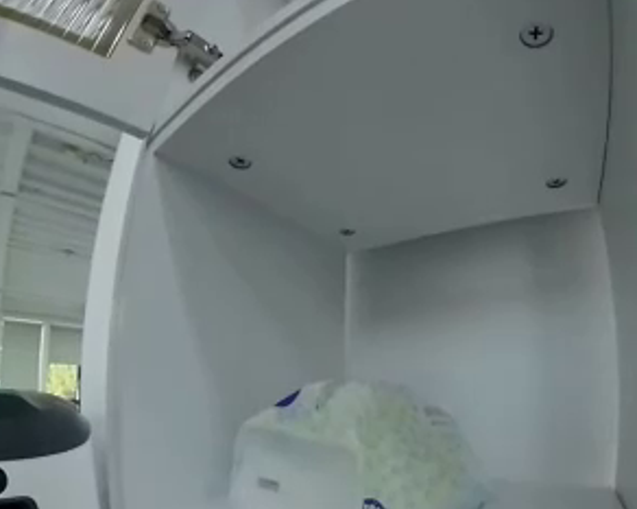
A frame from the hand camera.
[request] Measure the surface at (509, 385) to the surface at (206, 499), straight line.
A) 80.1 centimetres B) 14.8 centimetres C) 26.0 centimetres D) 45.6 centimetres
[reply] C) 26.0 centimetres
[request] Measure the surface at (467, 149) to the surface at (561, 271), straight line.
A) 8.2 centimetres B) 13.9 centimetres
[reply] B) 13.9 centimetres
[request] Measure the surface at (391, 245) to the surface at (343, 70), straight line.
A) 6.2 centimetres B) 9.5 centimetres C) 14.4 centimetres D) 22.0 centimetres
[reply] D) 22.0 centimetres
